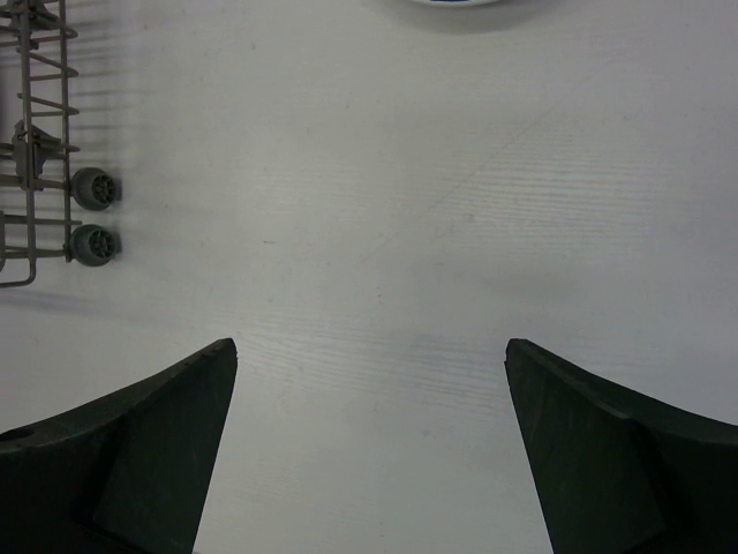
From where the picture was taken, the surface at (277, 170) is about 338 mm away.
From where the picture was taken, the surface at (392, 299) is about 314 mm away.
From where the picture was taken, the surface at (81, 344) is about 413 mm away.
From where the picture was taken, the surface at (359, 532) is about 333 mm away.
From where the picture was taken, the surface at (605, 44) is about 263 mm away.
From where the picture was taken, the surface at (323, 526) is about 343 mm away.
